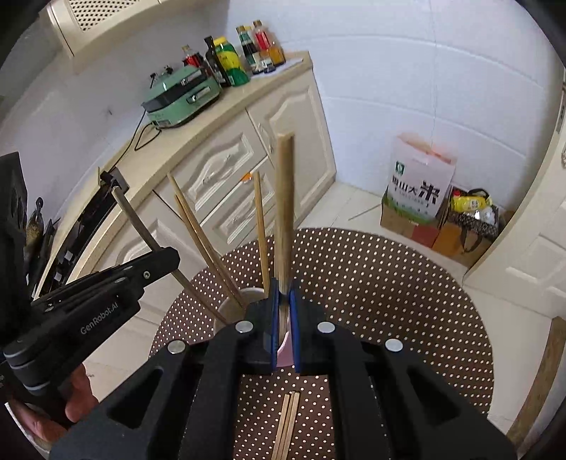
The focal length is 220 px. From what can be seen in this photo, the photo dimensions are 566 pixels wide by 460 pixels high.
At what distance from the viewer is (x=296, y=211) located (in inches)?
44.35

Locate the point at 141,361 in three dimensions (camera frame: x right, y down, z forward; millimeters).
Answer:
(-627, 575, 687)

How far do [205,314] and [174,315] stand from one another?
0.238 feet

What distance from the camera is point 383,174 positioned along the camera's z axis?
38.99 inches

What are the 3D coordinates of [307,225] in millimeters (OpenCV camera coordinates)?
(139, -33, 1203)

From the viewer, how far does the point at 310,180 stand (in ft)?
3.60

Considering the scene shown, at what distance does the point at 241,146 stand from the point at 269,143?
130 millimetres

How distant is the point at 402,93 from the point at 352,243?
0.68 metres

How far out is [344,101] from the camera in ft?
2.63

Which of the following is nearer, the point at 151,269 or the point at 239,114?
the point at 151,269

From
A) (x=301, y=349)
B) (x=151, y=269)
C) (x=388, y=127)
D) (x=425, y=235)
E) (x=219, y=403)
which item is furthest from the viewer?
(x=425, y=235)

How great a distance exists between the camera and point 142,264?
0.12 m

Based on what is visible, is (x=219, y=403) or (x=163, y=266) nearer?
(x=219, y=403)

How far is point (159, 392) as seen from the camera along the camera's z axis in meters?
0.04

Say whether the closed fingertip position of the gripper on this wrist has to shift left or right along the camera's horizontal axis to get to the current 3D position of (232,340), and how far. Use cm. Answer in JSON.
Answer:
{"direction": "left", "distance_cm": 1.9}

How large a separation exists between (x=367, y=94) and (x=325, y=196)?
26.64 inches

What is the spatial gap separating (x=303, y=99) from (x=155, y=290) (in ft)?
3.12

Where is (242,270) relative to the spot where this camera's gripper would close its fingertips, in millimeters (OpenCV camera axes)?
(-68, 27, 222)

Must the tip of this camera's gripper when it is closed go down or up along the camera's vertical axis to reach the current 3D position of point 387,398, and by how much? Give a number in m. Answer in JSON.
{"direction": "down", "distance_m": 0.017}

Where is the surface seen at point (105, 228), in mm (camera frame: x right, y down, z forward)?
(-494, -10, 457)

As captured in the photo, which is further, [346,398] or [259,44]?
[259,44]

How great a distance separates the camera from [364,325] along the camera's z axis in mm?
245

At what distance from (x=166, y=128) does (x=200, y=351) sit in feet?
3.00

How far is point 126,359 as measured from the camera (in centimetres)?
61.7

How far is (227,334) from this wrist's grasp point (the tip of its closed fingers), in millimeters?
59

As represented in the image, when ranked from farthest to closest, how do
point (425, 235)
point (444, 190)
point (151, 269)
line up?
point (425, 235), point (444, 190), point (151, 269)

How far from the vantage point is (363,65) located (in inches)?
23.43
